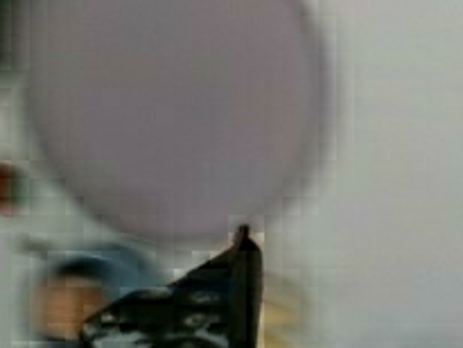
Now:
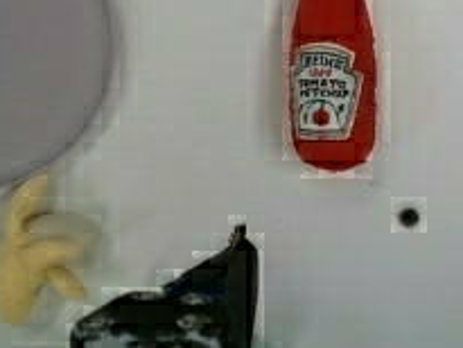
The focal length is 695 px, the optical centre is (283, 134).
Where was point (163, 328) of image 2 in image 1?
on the gripper
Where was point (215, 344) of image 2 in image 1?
on the gripper
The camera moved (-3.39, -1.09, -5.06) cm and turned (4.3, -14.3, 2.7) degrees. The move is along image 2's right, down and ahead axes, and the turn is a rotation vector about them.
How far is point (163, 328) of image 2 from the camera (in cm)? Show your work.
Same point in image 1: it moves with the camera, so can't triangulate
Depth ~ 11.0 cm
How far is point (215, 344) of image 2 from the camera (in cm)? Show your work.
Same point in image 1: it moves with the camera, so can't triangulate
Depth ~ 10.7 cm
